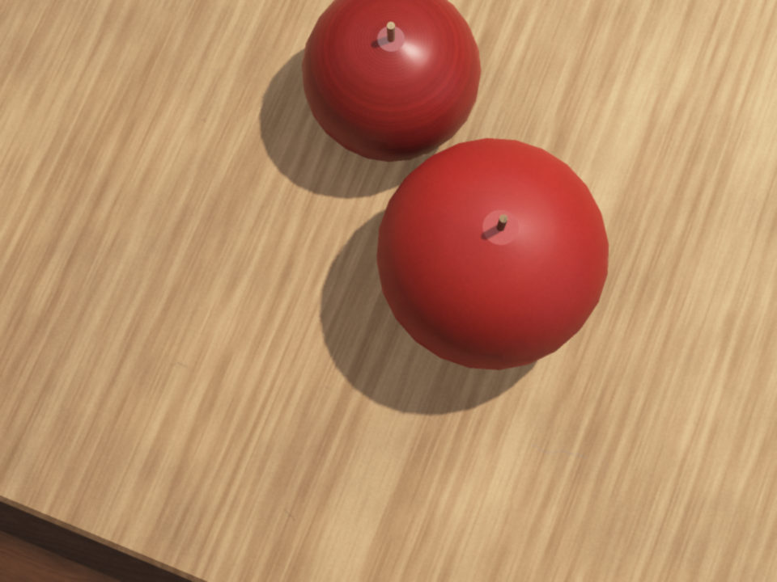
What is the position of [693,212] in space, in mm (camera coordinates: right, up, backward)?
(110, 28, -438)

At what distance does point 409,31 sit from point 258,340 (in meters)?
0.12

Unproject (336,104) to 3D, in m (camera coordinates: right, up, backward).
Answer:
(-0.017, 0.061, -0.399)

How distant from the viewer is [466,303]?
0.37 meters

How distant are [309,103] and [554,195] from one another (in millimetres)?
95

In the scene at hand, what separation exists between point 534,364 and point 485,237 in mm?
78

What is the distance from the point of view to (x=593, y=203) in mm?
386

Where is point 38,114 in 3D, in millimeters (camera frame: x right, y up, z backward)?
(-129, 65, -447)

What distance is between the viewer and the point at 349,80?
39.4cm

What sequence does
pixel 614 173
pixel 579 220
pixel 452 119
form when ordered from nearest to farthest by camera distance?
1. pixel 579 220
2. pixel 452 119
3. pixel 614 173

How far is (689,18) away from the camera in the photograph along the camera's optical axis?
45.3 centimetres

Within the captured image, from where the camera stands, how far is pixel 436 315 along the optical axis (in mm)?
374

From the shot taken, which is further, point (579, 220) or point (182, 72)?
point (182, 72)

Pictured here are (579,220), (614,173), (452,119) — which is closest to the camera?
(579,220)

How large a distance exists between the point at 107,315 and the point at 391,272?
113 millimetres

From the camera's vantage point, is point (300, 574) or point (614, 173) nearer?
point (300, 574)

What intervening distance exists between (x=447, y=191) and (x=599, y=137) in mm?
96

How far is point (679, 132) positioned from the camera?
44.4 centimetres

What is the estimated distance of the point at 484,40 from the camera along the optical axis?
0.45 m

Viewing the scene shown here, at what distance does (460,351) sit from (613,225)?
0.299ft

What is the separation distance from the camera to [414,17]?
1.295 feet

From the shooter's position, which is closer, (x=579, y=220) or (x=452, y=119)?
(x=579, y=220)

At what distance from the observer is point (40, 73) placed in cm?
45.0
